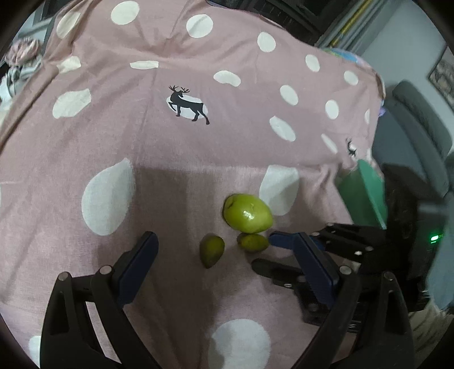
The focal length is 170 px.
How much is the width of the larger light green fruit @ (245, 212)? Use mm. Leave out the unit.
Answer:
35
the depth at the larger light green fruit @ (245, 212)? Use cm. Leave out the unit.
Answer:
15.1
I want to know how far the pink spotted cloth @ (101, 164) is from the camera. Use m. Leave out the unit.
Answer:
0.138
